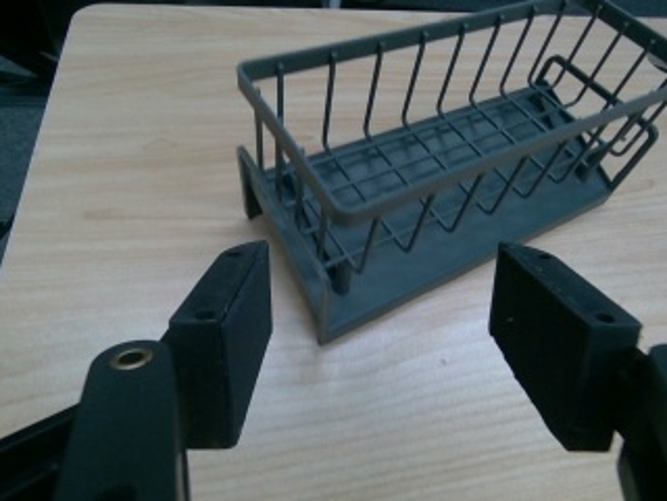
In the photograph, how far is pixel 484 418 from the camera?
8.75 inches

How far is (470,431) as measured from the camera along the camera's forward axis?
218mm

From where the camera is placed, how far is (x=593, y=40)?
0.45 metres

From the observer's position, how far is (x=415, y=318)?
0.814ft

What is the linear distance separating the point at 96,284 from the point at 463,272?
203mm

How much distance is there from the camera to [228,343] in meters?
0.07

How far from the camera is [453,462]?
20.9cm

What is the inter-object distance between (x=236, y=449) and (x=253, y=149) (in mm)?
191

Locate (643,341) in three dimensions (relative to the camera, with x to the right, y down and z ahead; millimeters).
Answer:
(178, 52, 256)

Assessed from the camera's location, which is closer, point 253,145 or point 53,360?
point 53,360

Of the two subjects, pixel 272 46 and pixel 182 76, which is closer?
pixel 182 76

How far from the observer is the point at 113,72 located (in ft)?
1.12

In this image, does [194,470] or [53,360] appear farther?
[53,360]

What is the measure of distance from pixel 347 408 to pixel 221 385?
0.15m

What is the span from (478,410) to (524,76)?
30.9cm

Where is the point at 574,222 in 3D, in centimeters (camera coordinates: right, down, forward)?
(16.3, -1.9, 30.3)

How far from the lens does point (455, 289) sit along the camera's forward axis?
261 mm

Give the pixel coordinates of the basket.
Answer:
[461,157]
